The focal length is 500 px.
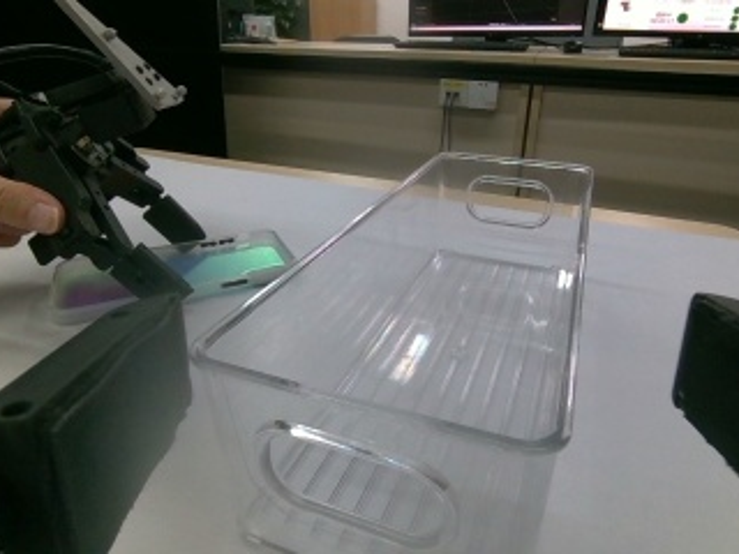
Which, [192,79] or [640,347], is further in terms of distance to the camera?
[192,79]

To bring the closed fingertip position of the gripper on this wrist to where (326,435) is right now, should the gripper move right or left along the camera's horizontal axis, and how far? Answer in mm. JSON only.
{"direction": "left", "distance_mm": 23}

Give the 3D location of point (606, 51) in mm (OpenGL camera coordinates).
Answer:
(694, 659, -1439)

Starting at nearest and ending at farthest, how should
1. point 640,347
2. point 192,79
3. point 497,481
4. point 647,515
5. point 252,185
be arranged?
point 497,481 < point 647,515 < point 640,347 < point 252,185 < point 192,79

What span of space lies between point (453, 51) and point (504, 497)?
1.518 meters

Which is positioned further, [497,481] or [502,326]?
[502,326]

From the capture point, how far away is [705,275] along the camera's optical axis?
1.096 feet

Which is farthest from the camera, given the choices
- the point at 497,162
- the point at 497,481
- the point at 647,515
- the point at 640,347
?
the point at 497,162

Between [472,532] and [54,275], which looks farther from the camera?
[54,275]

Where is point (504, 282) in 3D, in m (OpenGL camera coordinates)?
(0.088, -0.004, -0.325)

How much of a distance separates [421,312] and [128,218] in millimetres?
288

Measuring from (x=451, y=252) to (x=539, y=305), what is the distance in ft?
0.276

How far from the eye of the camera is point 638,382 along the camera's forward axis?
23.6cm

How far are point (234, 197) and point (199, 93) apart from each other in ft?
3.452

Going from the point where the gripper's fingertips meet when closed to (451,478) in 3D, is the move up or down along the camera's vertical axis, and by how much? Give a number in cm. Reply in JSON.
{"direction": "down", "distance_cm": 4.1}

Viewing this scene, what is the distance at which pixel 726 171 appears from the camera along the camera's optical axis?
1324 mm

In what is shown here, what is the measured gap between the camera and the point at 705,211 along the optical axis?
1.387 meters

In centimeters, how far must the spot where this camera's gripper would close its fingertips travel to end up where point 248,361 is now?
8.2

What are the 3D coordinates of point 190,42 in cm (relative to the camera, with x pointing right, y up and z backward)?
(-47.1, 61.8, -133.0)

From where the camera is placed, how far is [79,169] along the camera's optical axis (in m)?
0.276

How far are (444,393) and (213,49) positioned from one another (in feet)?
4.476

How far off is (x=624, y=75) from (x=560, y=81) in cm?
16.4

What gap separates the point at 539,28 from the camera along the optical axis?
63.99 inches

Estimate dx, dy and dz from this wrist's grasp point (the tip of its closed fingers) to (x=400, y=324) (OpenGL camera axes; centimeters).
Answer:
(0.6, -2.0, -17.2)

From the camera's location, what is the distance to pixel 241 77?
5.540 feet

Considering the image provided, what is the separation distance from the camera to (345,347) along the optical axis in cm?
24.5

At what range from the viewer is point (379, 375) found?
0.244m
